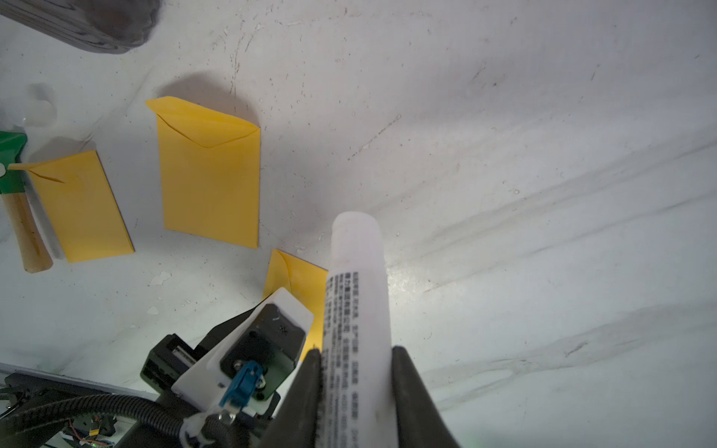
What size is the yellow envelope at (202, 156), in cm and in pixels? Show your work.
True size: about 12.1 cm
Endpoints: (201, 236), (203, 107)
Size in pixels = sqrt((203 - 201)^2 + (236 - 107)^2) = 129 px
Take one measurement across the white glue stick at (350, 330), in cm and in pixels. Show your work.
True size: about 2.2 cm
Endpoints: (323, 330), (390, 330)
Size in pixels = 390 - 323 = 67 px
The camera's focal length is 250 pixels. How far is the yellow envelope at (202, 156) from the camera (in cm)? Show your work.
Depth = focal length * true size / size in pixels = 250 * 12.1 / 129 = 23.4 cm
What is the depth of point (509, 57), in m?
0.18
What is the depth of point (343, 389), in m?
0.07
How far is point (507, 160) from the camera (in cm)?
19.5
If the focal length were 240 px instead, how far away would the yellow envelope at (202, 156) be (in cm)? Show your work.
Depth = focal length * true size / size in pixels = 240 * 12.1 / 129 = 22.5 cm
